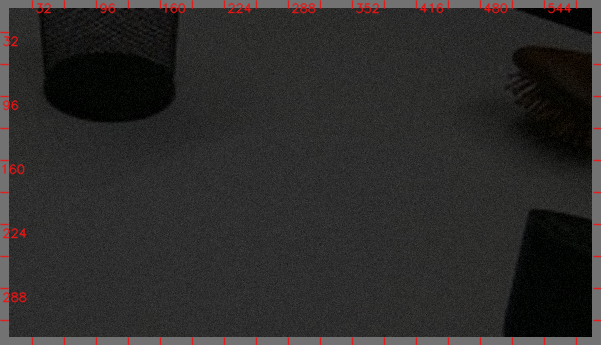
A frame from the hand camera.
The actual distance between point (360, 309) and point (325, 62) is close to 24.6 cm.
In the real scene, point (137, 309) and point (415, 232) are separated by 14.7 cm, point to point.
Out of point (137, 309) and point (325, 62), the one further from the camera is point (325, 62).
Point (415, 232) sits 30.0 cm from the camera.
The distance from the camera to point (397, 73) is 45.7 cm.
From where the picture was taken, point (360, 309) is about 24.8 cm away.
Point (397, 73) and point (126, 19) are 22.5 cm apart.
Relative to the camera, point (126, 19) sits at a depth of 30.0 cm.
